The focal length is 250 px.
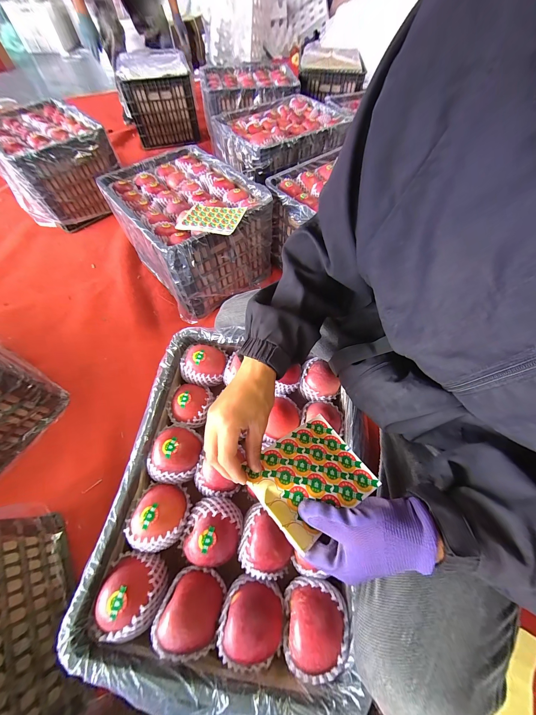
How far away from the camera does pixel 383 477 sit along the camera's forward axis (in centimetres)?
37.2

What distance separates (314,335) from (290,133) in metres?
1.191

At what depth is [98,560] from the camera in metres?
0.339

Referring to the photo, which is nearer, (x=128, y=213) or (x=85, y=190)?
(x=128, y=213)

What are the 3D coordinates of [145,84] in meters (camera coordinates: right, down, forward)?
(-0.665, -1.481, 1.334)

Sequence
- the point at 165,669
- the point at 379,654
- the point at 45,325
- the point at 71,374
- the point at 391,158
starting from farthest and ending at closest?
the point at 45,325 > the point at 71,374 > the point at 165,669 > the point at 379,654 > the point at 391,158

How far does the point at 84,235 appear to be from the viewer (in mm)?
1114

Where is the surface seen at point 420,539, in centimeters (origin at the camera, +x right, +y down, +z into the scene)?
(14.1, 16.8, 22.7)

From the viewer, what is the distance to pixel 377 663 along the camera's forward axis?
9.31 inches

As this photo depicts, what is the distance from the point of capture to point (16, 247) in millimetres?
1098

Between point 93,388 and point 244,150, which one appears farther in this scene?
point 244,150

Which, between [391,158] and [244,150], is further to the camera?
[244,150]

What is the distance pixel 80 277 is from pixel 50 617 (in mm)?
1040

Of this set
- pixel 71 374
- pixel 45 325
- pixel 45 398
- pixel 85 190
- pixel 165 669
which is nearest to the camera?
pixel 165 669

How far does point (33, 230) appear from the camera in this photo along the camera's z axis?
1.130 metres

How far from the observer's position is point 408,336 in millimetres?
257

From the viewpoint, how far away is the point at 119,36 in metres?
1.465

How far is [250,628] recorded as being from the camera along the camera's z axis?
12.28 inches

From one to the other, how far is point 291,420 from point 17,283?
125.9 cm

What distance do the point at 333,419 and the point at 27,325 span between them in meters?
1.124

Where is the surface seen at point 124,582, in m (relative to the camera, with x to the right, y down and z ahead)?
(-0.193, 0.303, 0.331)

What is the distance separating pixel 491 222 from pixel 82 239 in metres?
1.415

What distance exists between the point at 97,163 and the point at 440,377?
1.478m
